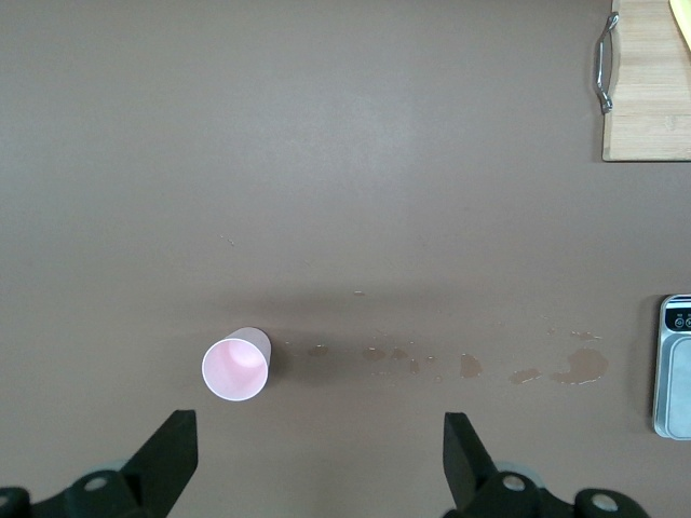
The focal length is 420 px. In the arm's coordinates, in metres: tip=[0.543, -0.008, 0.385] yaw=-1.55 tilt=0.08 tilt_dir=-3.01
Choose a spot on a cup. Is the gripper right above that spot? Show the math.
Cup: at (235, 362)
Spot straight below the gripper: (338, 261)
Offset right in the image ≈ -0.141 m
Offset up in the image ≈ -0.131 m
Image right, in the arm's axes = (cos(yaw), sin(yaw)) = (cos(-1.55), sin(-1.55)) = (0.021, -1.000)
Image up, in the arm's axes = (-sin(yaw), cos(yaw)) = (1.000, 0.021)
Move = offset right × image right + offset up × image up = -0.141 × (0.021, -1.000) + (-0.131) × (1.000, 0.021) = (-0.134, 0.138) m
Goal = tip + move = (0.543, -0.008) + (-0.134, 0.138) = (0.409, 0.130) m
Distance to move = √((-0.134)² + 0.138²) = 0.192 m
Lined up (within 0.02 m)? 0.192 ≥ 0.02, so no
